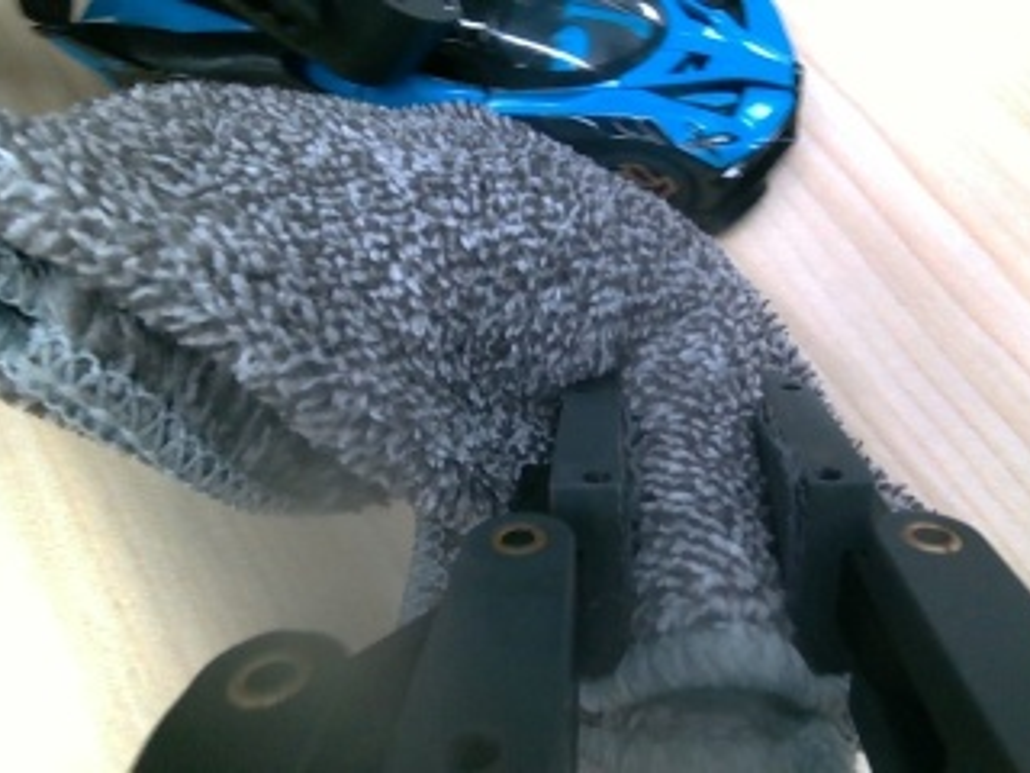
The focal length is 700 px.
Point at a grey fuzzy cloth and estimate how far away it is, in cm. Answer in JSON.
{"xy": [297, 285], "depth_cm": 6.9}
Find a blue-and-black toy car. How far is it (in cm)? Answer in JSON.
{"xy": [658, 82], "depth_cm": 13.6}
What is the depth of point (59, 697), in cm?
11.0
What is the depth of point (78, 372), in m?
0.068
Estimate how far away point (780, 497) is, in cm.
7.7
